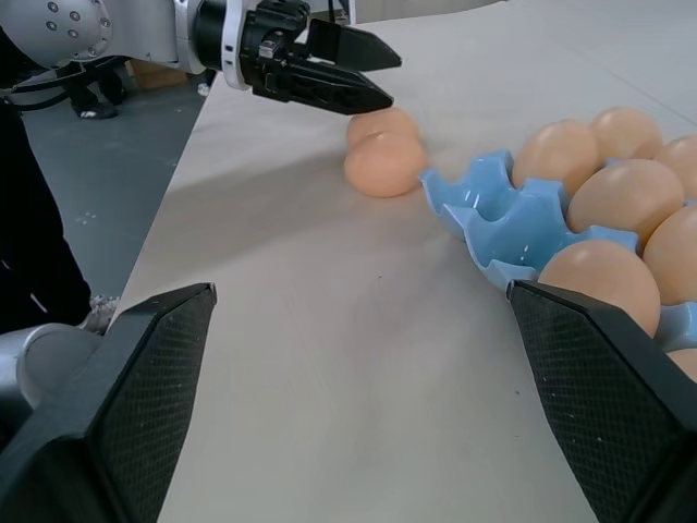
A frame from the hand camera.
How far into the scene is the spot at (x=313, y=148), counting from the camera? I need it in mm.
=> Roughly 344 millimetres from the viewpoint.
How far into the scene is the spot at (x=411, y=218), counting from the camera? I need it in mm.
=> Roughly 266 millimetres from the viewpoint.
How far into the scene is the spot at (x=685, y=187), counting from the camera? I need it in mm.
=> Roughly 198 millimetres from the viewpoint.
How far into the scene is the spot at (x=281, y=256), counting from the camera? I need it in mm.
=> Roughly 250 millimetres from the viewpoint.
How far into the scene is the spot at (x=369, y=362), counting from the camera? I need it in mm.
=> Roughly 188 millimetres from the viewpoint.
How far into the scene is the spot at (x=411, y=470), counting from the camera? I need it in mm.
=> Roughly 152 millimetres from the viewpoint.
